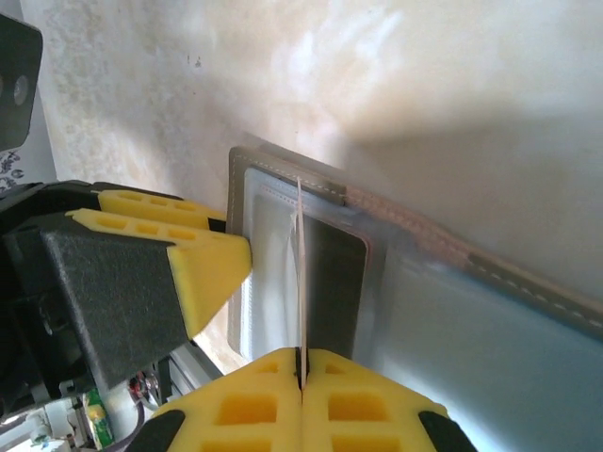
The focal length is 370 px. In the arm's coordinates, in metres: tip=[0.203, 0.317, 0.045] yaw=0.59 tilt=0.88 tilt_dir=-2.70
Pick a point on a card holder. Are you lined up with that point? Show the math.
Card holder: at (421, 306)
Going straight down, the gripper lands at: (385, 322)
Error right in the picture ≈ 0.011 m
Error up in the picture ≈ 0.009 m
Picture right, in the arm's axes = (cos(yaw), sin(yaw)) = (cos(0.59), sin(0.59)) = (0.831, 0.556)
Picture up, in the arm's axes = (-sin(yaw), cos(yaw)) = (-0.556, 0.831)
Move = error right × picture right + error up × picture up = 0.011 × (0.831, 0.556) + 0.009 × (-0.556, 0.831) = (0.004, 0.014) m
Target = tip + move = (0.203, 0.317) + (0.004, 0.014) = (0.207, 0.331) m
Distance to move = √(0.004² + 0.014²) = 0.015 m
Lined up (within 0.02 m)? 0.015 < 0.02, so yes
